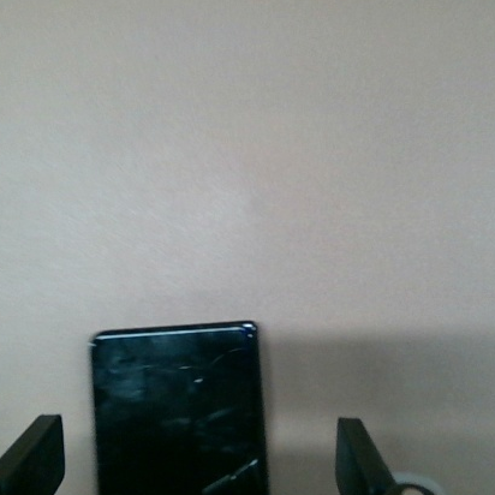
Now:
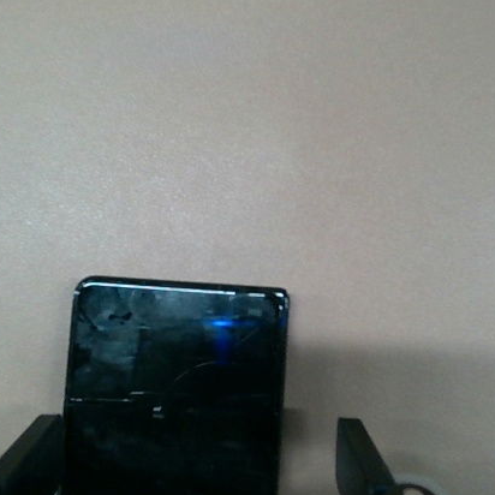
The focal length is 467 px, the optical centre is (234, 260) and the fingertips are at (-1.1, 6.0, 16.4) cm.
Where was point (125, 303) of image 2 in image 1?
[129, 349]
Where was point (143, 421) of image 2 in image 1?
[155, 440]
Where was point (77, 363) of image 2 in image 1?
[99, 401]
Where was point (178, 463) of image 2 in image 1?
[187, 468]
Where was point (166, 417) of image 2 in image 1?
[172, 434]
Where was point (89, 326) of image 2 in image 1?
[104, 371]
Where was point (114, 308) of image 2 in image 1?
[122, 354]
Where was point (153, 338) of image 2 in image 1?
[154, 373]
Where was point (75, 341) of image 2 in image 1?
[95, 384]
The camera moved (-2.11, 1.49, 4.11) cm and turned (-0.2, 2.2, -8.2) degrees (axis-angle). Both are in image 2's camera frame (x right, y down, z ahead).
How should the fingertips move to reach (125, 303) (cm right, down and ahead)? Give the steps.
In image 1: (129, 349)
Lens distortion: small
Corrected for the turn = (129, 349) rotated by (0.2, -2.2, 8.2) degrees = (98, 331)
Shift in y = 331 - 303 = 28 px
Pixels from centre = 331 - 260 = 71 px
Depth = (focal length * move down - pixels from centre * move ahead) / shift = (467 * 1.49 - 71 * 4.11) / 28 = (695.83 - 291.81) / 28 = 404.02 / 28 = 14.4 cm
Right of the camera = (x - centre x) * depth / focal length = (125 - 234) * 14.4 / 467 = -3.4 cm
Down from the camera = (y - centre y) * depth / focal length = (303 - 260) * 14.4 / 467 = 1.3 cm
Offset = (right, down, depth) - fingertips = (-3.4, 1.3, 14.4) - (-1.1, 6.0, 16.4) = (-2.3, -4.7, -2.0) cm
Would closing now pinch that exact spot? no
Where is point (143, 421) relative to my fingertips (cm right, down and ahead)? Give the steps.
In image 1: (155, 440)
Lens distortion: small
Corrected for the turn = (155, 440) rotated by (0.2, -2.2, 8.2) degrees = (112, 425)
Shift in x = 112 - 143 = -31 px
Pixels from centre = 112 - 234 = -122 px
Depth = (focal length * move right - pixels from centre * move ahead) / shift = (467 * (-2.11) - (-122) * 4.11) / (-31) = (-985.37 - (-501.42)) / (-31) = -483.95 / (-31) = 15.6 cm
Right of the camera = (x - centre x) * depth / focal length = (143 - 234) * 15.6 / 467 = -3.0 cm
Down from the camera = (y - centre y) * depth / focal length = (421 - 260) * 15.6 / 467 = 5.4 cm
Offset = (right, down, depth) - fingertips = (-3.0, 5.4, 15.6) - (-1.1, 6.0, 16.4) = (-1.9, -0.6, -0.8) cm
Would closing now pinch that exact spot? yes
